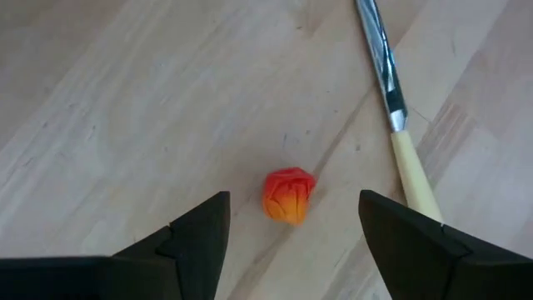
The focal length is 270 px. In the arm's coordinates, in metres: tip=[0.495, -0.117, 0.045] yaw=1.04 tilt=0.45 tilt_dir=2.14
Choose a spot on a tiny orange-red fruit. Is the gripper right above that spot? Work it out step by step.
Tiny orange-red fruit: pixel (289, 182)
Spot straight below the gripper: (279, 193)
Error right in the image ≈ 0.006 m
Error up in the image ≈ 0.005 m
Image right, in the arm's axes = (cos(yaw), sin(yaw)) = (cos(1.04), sin(1.04)) = (0.506, 0.862)
Image up, in the arm's axes = (-sin(yaw), cos(yaw)) = (-0.862, 0.506)
Move = error right × image right + error up × image up = 0.006 × (0.506, 0.862) + 0.005 × (-0.862, 0.506) = (-0.001, 0.008) m
Target = tip + move = (0.495, -0.117) + (-0.001, 0.008) = (0.494, -0.109) m
Distance to move = √((-0.001)² + 0.008²) = 0.008 m
Lined up (within 0.02 m)? 0.008 < 0.02, so yes
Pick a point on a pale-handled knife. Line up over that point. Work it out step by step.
Pale-handled knife: pixel (417, 187)
Spot straight below the gripper: (279, 193)
Error right in the image ≈ 0.087 m
Error up in the image ≈ 0.000 m
Image right, in the arm's axes = (cos(yaw), sin(yaw)) = (cos(1.04), sin(1.04)) = (0.506, 0.862)
Image up, in the arm's axes = (-sin(yaw), cos(yaw)) = (-0.862, 0.506)
Move = error right × image right + error up × image up = 0.087 × (0.506, 0.862) + 0.000 × (-0.862, 0.506) = (0.044, 0.075) m
Target = tip + move = (0.495, -0.117) + (0.044, 0.075) = (0.539, -0.042) m
Distance to move = √(0.044² + 0.075²) = 0.087 m
Already lined up (within 0.02 m)? 0.087 ≥ 0.02, so no
